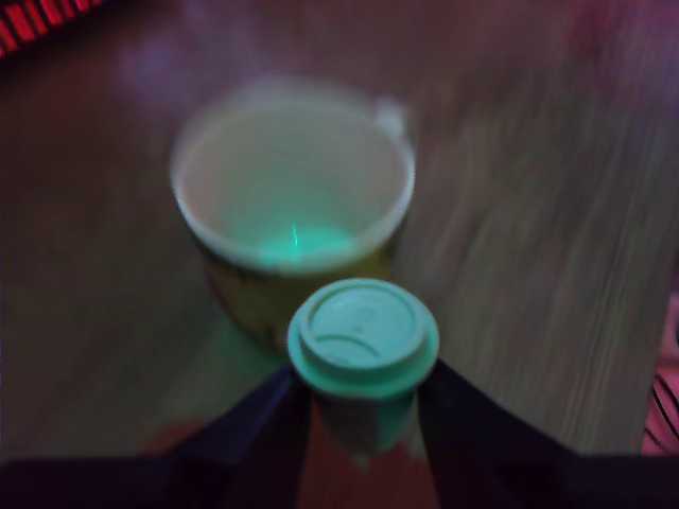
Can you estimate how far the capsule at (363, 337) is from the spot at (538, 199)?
Close to 19.1 centimetres.
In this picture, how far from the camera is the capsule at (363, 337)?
The camera is 11.2 centimetres from the capsule at (363, 337).
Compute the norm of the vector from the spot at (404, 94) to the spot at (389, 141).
Roughly 15.6 centimetres in a straight line.
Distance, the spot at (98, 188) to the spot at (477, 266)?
Close to 21.0 centimetres.
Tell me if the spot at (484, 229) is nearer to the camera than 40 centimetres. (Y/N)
Y
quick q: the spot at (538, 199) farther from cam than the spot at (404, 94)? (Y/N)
N
